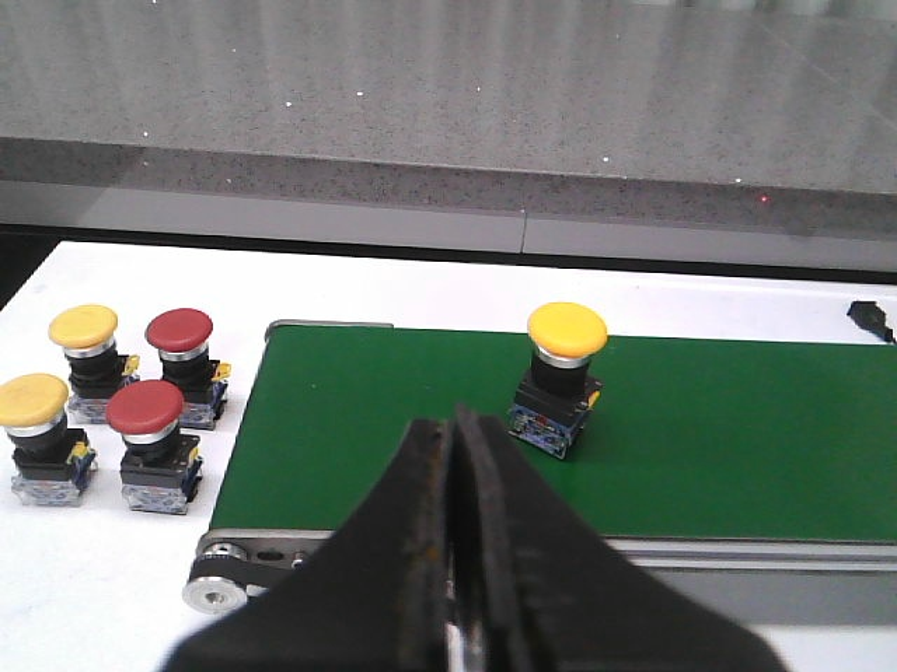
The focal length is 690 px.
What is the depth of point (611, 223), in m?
0.60
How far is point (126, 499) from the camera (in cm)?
39.0
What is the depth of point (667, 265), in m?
0.64
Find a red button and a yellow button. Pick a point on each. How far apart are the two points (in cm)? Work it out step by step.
Red button: at (145, 406), depth ≈ 36.2 cm
Yellow button: at (568, 329), depth ≈ 32.4 cm
Gap in the image plane ≈ 21.9 cm
Depth gap = 36.2 − 32.4 = 3.8 cm
Straight-line distance = √(gap in the image plane² + depth gap²) = √(21.9² + 3.8²) = 22.2 cm
